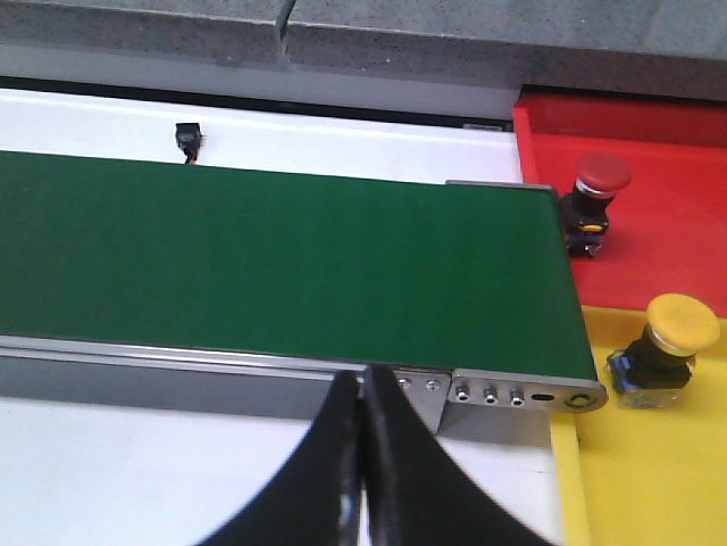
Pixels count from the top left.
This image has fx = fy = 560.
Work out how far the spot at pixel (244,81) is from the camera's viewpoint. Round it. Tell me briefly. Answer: Approximately 55 cm.
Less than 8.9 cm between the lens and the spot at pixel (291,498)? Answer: yep
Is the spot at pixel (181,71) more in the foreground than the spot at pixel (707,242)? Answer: nope
